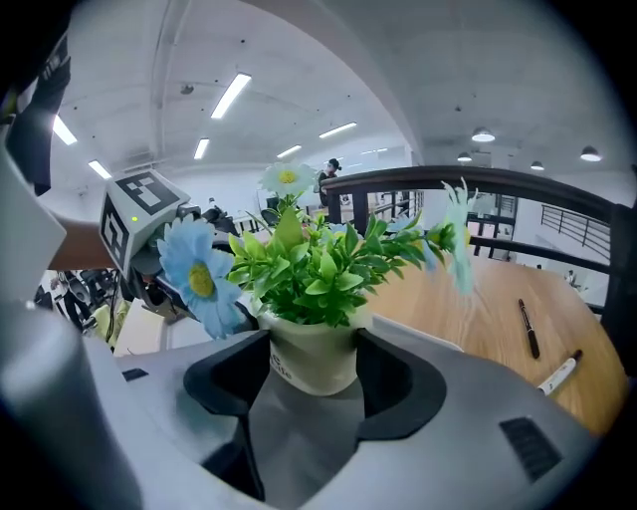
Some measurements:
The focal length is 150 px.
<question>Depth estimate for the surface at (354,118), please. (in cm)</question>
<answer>373.4 cm</answer>
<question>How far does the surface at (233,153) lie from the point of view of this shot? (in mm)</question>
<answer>4644 mm</answer>
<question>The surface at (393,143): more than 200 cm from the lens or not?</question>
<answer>yes</answer>
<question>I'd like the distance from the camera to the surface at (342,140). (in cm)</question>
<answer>445.1 cm</answer>
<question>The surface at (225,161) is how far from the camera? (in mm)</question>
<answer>4528 mm</answer>
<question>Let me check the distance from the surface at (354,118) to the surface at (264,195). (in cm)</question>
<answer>449.8 cm</answer>
